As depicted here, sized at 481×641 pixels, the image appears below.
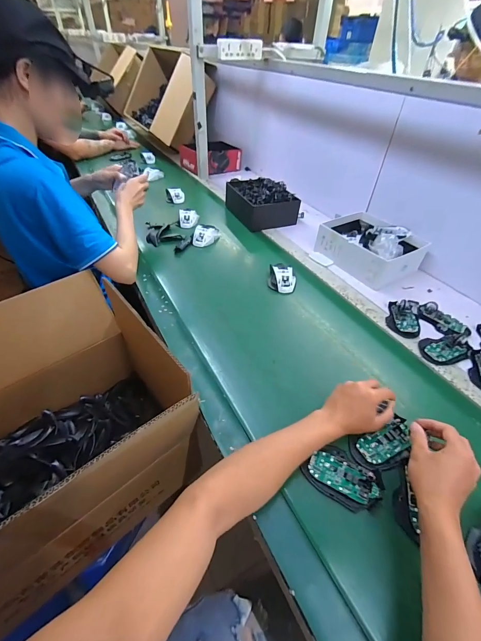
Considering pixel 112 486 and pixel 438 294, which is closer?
pixel 112 486

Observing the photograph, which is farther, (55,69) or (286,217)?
(286,217)

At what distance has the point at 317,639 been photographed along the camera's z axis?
0.308 metres

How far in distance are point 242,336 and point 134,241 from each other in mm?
375

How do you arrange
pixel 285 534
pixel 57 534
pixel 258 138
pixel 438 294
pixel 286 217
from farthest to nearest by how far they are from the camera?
pixel 258 138
pixel 286 217
pixel 438 294
pixel 57 534
pixel 285 534

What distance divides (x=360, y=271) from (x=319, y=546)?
0.639 meters

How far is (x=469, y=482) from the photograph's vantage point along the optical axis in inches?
13.92

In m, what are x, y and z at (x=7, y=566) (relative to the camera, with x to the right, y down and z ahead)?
(-0.319, 0.336, 0.380)

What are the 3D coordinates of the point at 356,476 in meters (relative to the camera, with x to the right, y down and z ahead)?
(0.171, 0.230, 0.423)

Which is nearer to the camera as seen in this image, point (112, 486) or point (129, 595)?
point (129, 595)

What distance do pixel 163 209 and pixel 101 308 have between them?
0.524m

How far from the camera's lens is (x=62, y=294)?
670 mm

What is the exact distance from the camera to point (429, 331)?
2.186 feet

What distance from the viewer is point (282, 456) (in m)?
0.423

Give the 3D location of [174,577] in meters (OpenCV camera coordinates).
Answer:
(-0.060, 0.235, 0.256)

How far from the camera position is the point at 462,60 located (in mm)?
1435

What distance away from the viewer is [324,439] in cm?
44.6

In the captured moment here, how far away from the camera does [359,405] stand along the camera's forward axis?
449 millimetres

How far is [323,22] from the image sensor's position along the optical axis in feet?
3.843

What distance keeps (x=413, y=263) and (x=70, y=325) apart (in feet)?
2.943

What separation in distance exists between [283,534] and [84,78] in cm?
98.5

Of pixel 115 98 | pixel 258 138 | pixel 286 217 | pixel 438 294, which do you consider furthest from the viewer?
pixel 115 98

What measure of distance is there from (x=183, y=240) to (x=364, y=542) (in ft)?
2.723
